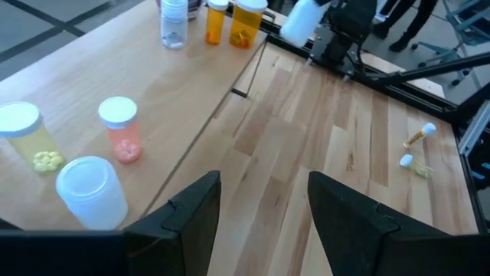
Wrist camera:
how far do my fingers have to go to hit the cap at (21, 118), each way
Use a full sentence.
The arm brings its fingertips to the cap at (21, 118) by translating the gripper 15.8 centimeters left, 1.4 centimeters up and 5.8 centimeters forward.

